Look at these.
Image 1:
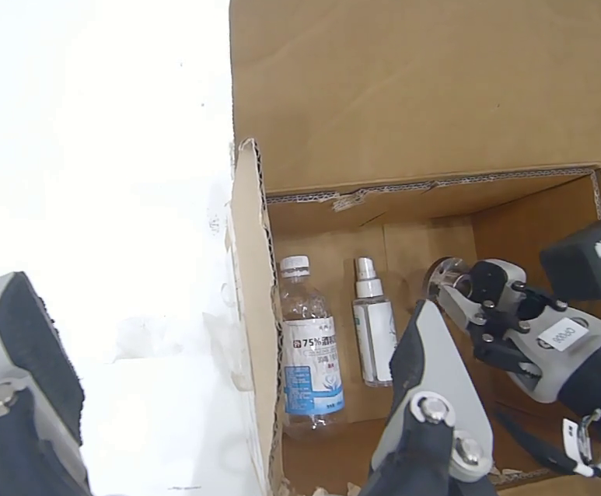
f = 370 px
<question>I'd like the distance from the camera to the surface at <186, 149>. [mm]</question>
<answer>Approx. 421 mm</answer>
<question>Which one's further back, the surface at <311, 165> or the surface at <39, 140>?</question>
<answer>The surface at <39, 140></answer>
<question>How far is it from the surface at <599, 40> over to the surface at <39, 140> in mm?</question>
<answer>Approx. 491 mm</answer>
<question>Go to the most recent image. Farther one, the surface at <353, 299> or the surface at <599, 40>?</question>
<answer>The surface at <353, 299></answer>
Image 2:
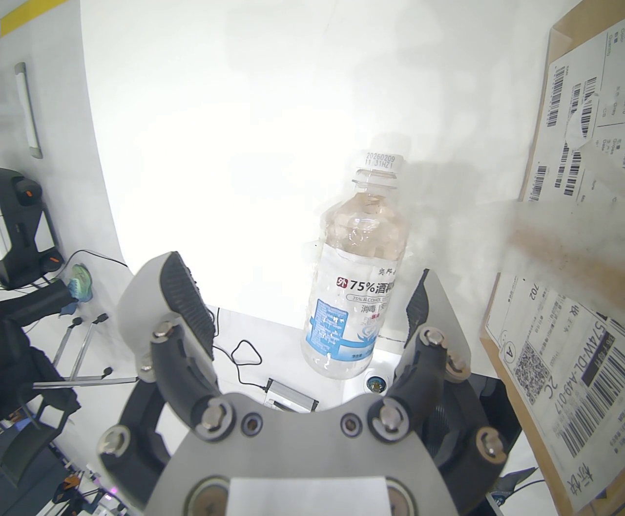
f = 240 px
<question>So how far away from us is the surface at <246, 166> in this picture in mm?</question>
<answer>Approx. 218 mm</answer>
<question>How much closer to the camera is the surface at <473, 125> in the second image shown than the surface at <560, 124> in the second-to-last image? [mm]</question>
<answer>145 mm</answer>
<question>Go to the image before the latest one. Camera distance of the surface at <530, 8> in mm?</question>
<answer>Approx. 237 mm</answer>
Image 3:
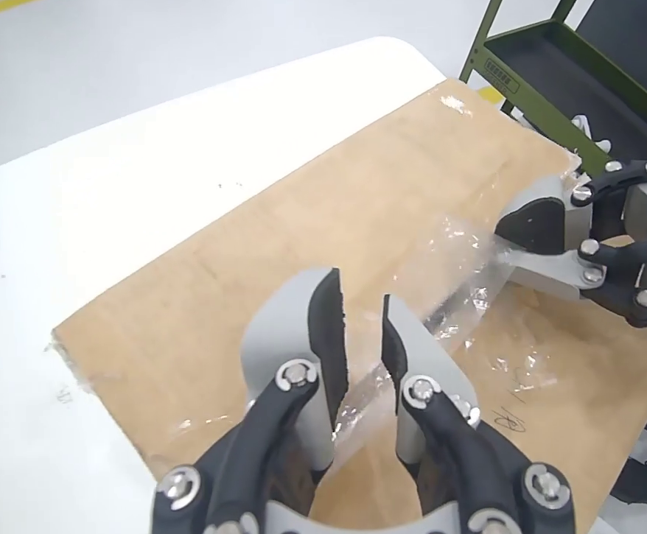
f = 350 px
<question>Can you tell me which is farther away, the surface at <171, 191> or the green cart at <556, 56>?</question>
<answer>The green cart at <556, 56></answer>
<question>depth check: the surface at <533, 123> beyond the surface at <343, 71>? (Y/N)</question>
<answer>Y</answer>
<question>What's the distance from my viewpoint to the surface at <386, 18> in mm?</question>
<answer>Approx. 1688 mm</answer>
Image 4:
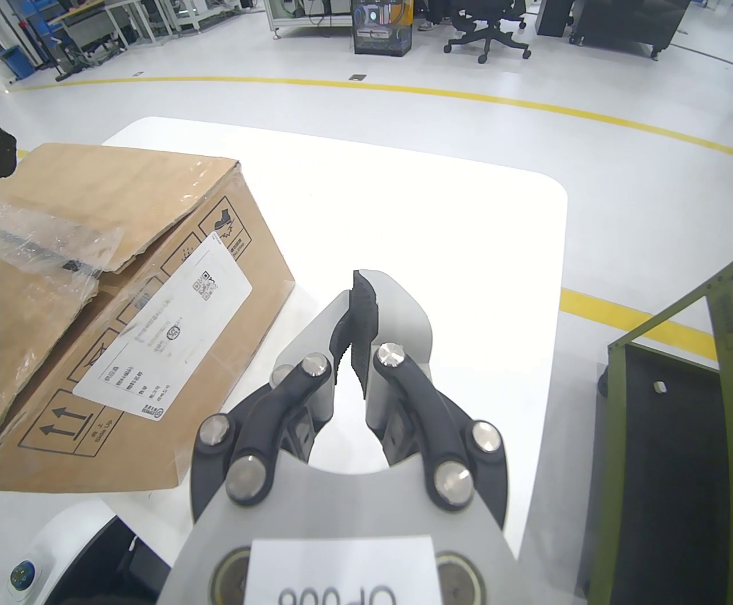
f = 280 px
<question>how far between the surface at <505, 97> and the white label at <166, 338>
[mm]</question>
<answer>Approx. 2339 mm</answer>
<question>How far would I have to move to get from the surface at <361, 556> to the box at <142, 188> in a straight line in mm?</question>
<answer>Approx. 255 mm</answer>
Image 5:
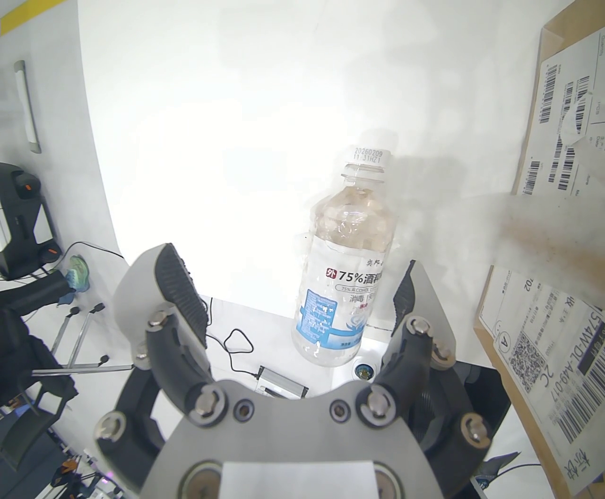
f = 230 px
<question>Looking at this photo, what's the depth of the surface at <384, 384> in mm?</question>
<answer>Approx. 66 mm</answer>
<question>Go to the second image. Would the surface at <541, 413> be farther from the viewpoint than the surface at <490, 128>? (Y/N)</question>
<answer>N</answer>
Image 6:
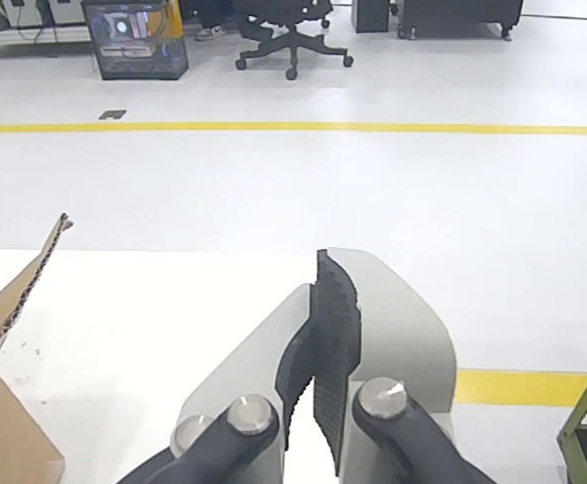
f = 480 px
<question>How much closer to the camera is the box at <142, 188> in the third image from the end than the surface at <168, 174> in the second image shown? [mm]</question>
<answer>46 mm</answer>
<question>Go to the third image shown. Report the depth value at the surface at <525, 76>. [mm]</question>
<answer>Approx. 876 mm</answer>
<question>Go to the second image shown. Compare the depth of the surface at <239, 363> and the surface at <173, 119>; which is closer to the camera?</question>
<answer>The surface at <173, 119></answer>
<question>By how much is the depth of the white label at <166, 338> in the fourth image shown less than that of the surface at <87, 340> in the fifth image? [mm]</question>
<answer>1631 mm</answer>
